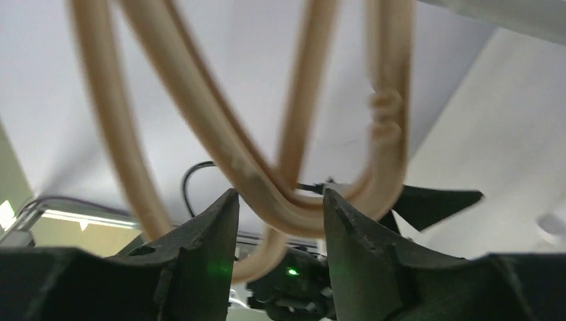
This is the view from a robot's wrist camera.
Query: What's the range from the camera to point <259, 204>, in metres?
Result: Its depth is about 0.148 metres.
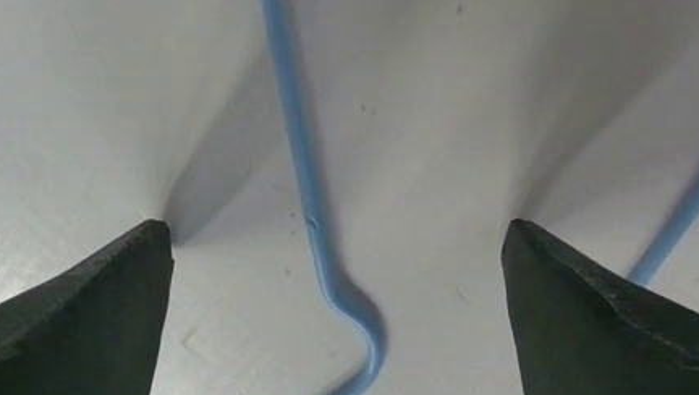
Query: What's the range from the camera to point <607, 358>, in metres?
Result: Its depth is about 0.094 metres.
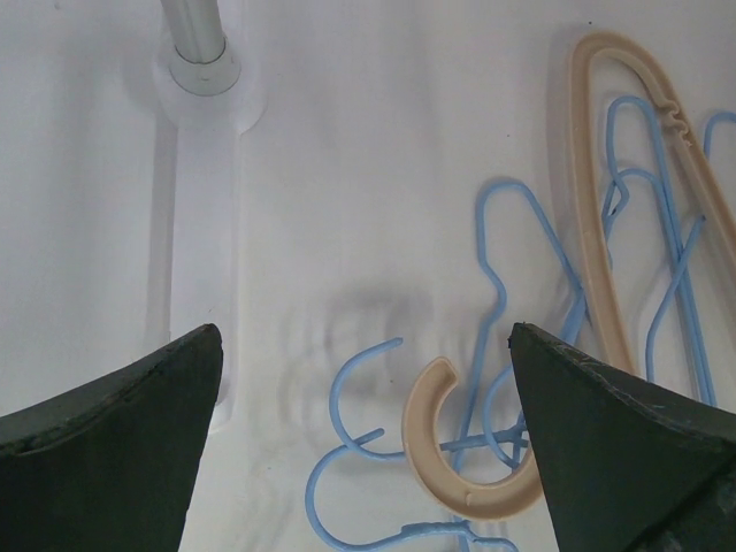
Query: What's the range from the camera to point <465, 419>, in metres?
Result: Its depth is about 0.262 metres.
